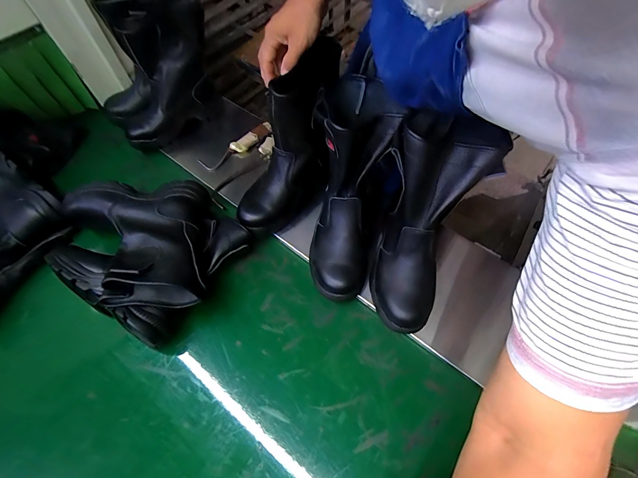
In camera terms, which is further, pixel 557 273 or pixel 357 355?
pixel 357 355

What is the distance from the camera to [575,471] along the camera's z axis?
21.4cm

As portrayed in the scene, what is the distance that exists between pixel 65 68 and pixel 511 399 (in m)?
1.04

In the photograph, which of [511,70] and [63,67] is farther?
[63,67]

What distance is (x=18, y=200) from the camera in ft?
2.11

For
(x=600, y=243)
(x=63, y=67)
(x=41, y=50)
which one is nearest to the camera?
(x=600, y=243)

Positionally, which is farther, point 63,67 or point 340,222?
point 63,67

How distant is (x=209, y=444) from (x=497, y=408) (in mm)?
449

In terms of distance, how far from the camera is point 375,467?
1.582ft

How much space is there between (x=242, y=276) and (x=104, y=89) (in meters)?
0.60

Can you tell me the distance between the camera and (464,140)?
1.487 ft

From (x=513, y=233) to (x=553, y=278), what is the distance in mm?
1472

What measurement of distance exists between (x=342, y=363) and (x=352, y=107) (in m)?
0.44

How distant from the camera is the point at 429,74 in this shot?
0.33 meters

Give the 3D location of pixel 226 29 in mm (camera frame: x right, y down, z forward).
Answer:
(-392, -885, 1339)

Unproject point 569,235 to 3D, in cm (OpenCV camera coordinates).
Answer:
(15.1, -0.2, 19.2)

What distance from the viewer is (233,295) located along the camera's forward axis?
622mm

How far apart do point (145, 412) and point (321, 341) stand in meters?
0.32

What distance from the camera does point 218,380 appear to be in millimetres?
553

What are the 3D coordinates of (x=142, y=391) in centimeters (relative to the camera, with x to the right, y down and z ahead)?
(-30.4, 26.2, 54.6)

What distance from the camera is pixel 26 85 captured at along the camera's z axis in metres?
0.67

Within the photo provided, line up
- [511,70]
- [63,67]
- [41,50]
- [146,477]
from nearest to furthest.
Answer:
[511,70], [146,477], [41,50], [63,67]

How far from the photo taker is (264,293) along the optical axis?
63.4cm
